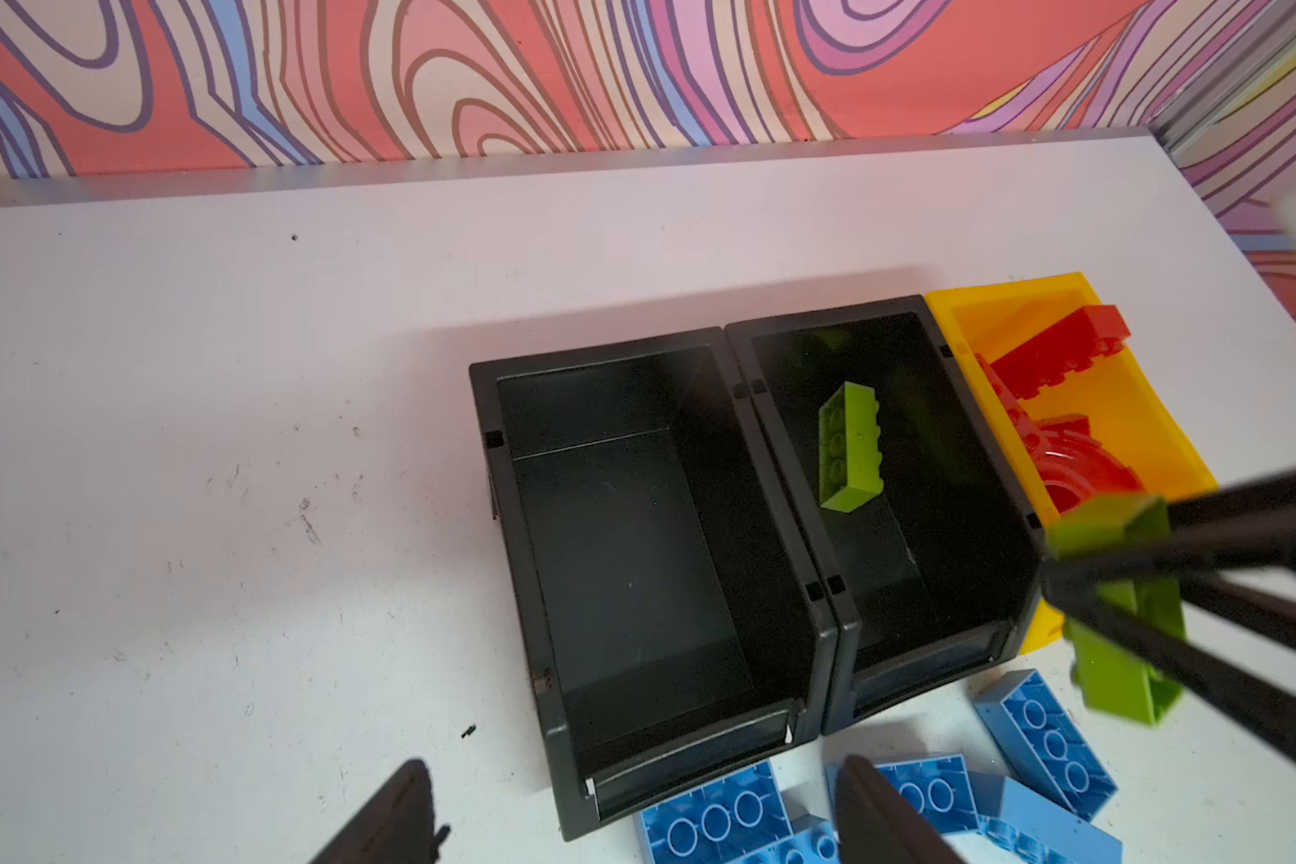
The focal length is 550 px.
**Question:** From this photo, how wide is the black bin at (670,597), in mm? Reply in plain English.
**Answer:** Side to side, the width of the black bin at (670,597) is about 118 mm.

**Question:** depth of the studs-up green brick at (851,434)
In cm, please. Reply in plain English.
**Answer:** From the viewpoint of this photo, the studs-up green brick at (851,434) is 30.9 cm away.

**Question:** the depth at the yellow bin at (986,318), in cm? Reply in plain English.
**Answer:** From where the picture was taken, the yellow bin at (986,318) is about 31.7 cm away.

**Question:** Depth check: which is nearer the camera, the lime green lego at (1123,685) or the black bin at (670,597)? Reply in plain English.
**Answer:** In the comparison between the lime green lego at (1123,685) and the black bin at (670,597), the closer to the camera is the lime green lego.

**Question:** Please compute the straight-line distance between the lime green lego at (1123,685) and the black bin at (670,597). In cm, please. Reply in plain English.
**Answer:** The vector from the lime green lego at (1123,685) to the black bin at (670,597) has a length of 17.9 cm.

